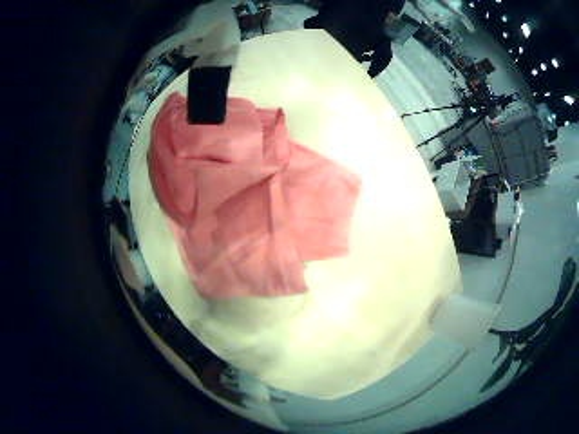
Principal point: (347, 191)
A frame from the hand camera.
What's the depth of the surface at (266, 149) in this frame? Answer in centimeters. 19
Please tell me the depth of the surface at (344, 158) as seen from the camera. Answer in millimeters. 250
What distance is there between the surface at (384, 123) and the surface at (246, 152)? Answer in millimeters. 290
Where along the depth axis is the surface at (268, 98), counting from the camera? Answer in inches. 8
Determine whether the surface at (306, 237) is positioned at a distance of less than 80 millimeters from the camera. No
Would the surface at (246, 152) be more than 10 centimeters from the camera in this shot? Yes
